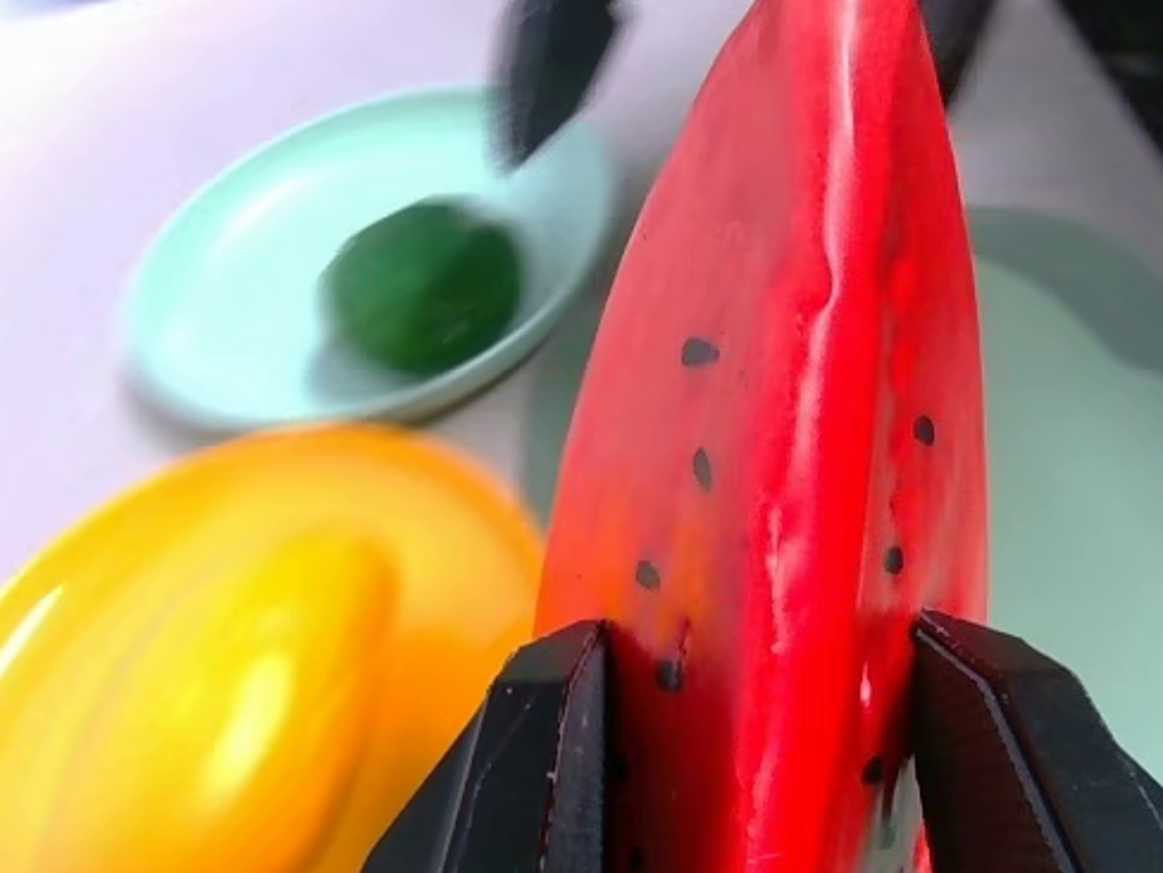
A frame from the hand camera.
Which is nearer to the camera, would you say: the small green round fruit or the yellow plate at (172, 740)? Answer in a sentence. Of the two, the small green round fruit and the yellow plate at (172, 740), the one nearest the camera is the yellow plate.
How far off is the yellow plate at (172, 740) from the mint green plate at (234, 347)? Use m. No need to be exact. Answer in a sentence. The yellow plate at (172, 740) lies at a distance from the mint green plate at (234, 347) of about 0.17 m.
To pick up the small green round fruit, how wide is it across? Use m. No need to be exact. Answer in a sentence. The small green round fruit is approximately 0.06 m in width.
